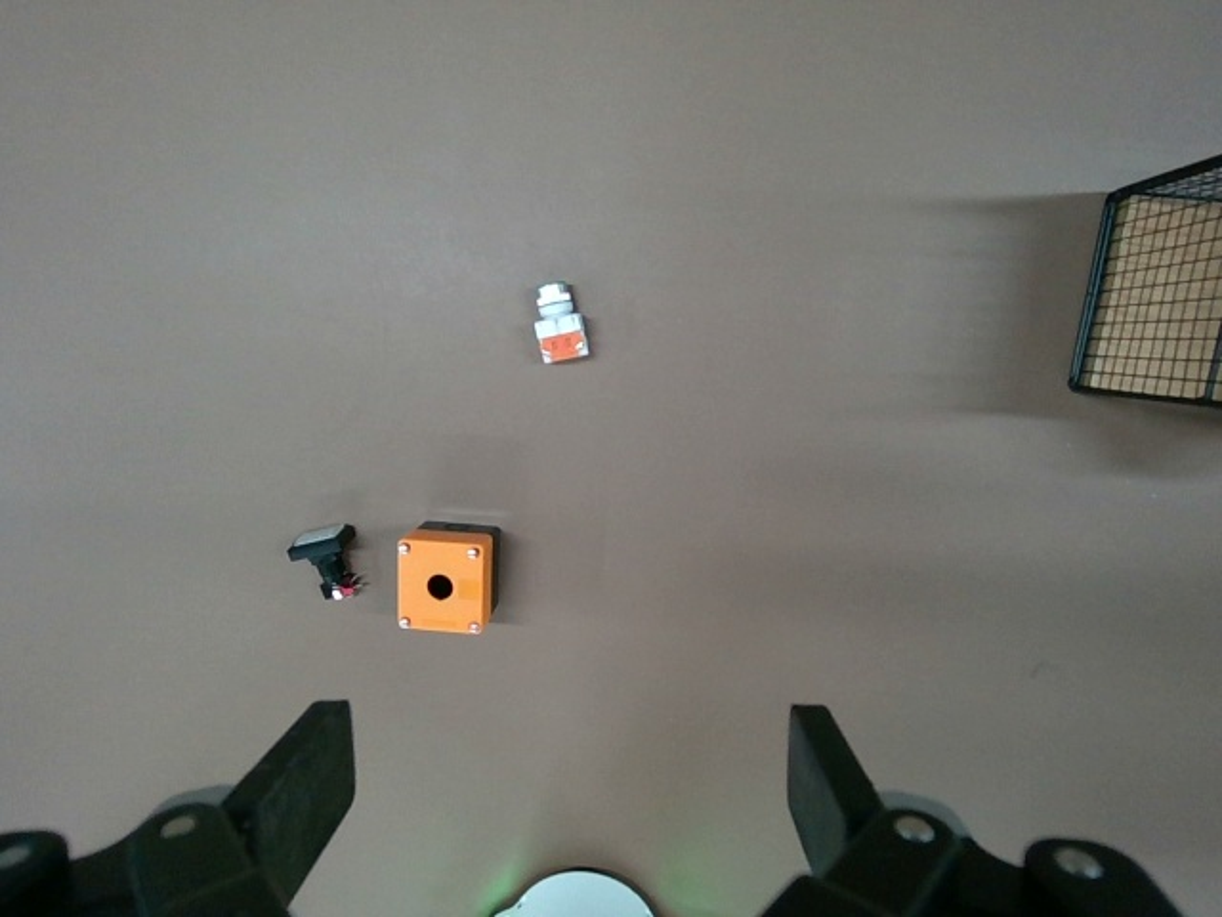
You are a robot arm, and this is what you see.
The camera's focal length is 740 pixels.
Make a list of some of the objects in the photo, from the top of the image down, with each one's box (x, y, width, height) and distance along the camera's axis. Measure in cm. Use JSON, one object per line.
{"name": "black wire basket", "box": [1069, 157, 153, 250], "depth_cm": 52.4}
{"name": "small white bottle", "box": [535, 281, 55, 82], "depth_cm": 60.1}
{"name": "orange square box", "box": [397, 522, 103, 112], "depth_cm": 60.5}
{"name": "small black connector", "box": [288, 523, 75, 77], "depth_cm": 64.5}

